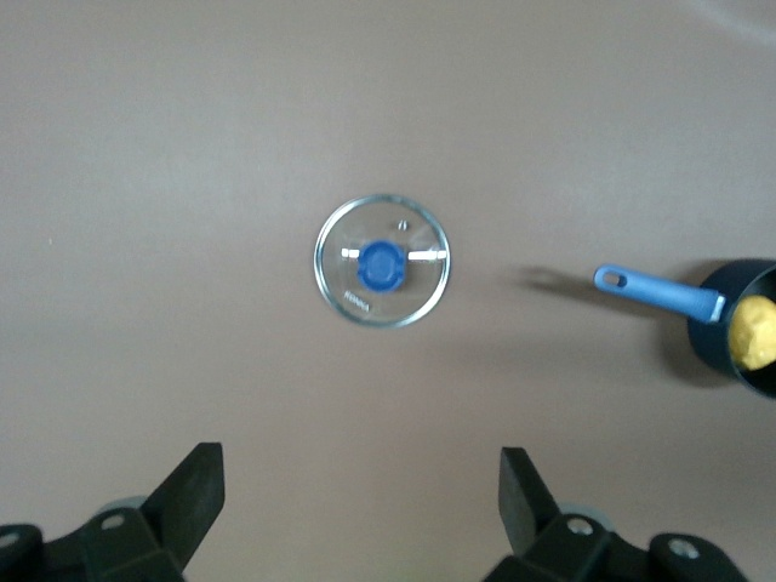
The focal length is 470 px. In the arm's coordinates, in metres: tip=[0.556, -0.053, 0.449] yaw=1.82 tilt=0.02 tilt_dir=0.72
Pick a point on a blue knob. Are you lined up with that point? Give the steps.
Blue knob: at (381, 257)
Going straight down, the gripper lands at: (381, 307)
Offset right in the image ~ 0.002 m
Offset up in the image ~ 0.066 m
Image right, in the arm's axes = (cos(yaw), sin(yaw)) = (cos(1.82), sin(1.82)) = (-0.247, 0.969)
Image up, in the arm's axes = (-sin(yaw), cos(yaw)) = (-0.969, -0.247)
Move = offset right * image right + offset up * image up = 0.002 * (-0.247, 0.969) + 0.066 * (-0.969, -0.247) = (-0.064, -0.014) m
Goal = tip + move = (0.556, -0.053) + (-0.064, -0.014) = (0.492, -0.067) m
Length of the move = sqrt((-0.064)**2 + (-0.014)**2) = 0.066 m
Lined up (within 0.02 m)? 0.066 >= 0.02, so no
